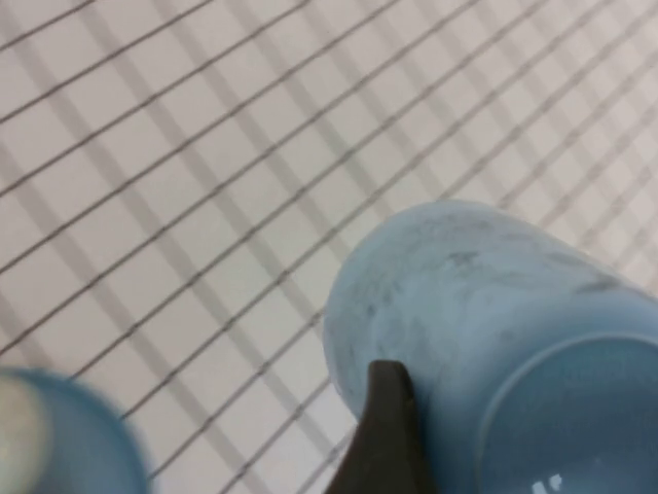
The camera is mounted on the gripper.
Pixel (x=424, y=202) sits 53.4 centimetres from the camera.
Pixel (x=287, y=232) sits 47.9 centimetres from the camera.
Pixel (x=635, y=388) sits 9.5 centimetres from the camera.
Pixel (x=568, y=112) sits 62.2 centimetres from the camera.
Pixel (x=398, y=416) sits 9.0 centimetres from the camera.
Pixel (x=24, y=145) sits 42.3 centimetres from the camera.
